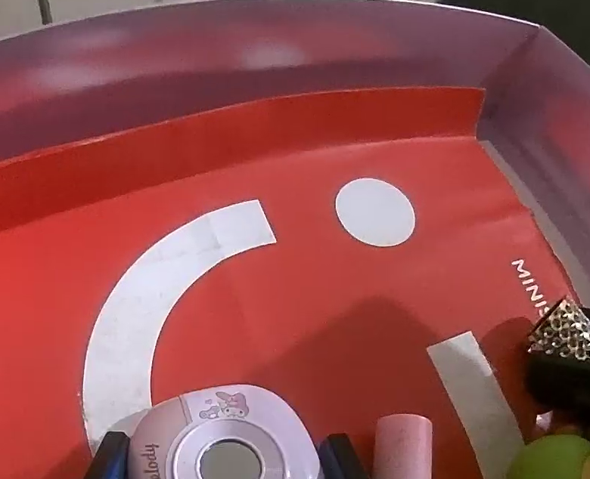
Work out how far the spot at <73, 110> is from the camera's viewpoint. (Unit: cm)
13.8 cm
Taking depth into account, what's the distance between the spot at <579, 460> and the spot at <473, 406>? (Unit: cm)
4.5 cm
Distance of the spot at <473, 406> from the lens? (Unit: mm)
138 mm
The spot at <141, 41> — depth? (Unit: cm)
13.3 cm
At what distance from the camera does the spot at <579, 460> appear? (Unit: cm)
9.8 cm
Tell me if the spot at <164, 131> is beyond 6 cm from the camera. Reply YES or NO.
YES
